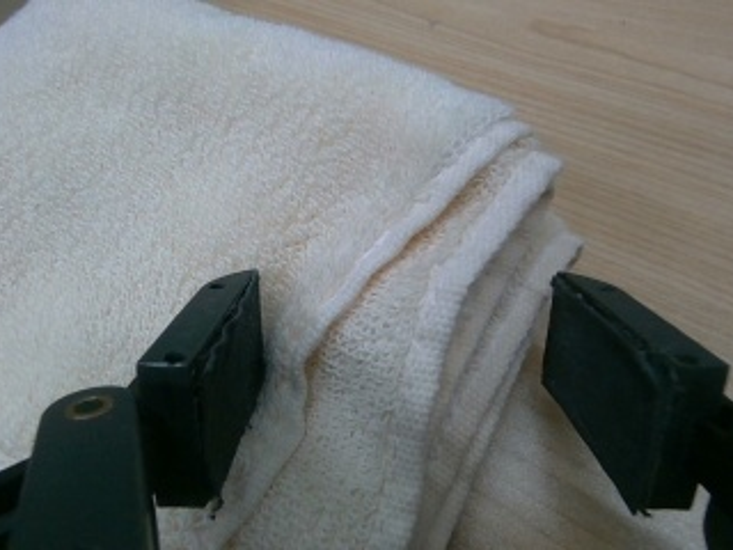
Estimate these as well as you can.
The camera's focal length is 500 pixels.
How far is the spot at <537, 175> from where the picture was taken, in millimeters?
91 millimeters

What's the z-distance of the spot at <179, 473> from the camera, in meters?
0.064 meters

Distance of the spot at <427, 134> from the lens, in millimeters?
93 millimeters

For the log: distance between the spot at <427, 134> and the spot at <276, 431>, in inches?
2.3 inches

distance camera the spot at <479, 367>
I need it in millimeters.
97 millimeters

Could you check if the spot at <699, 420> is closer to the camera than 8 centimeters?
yes

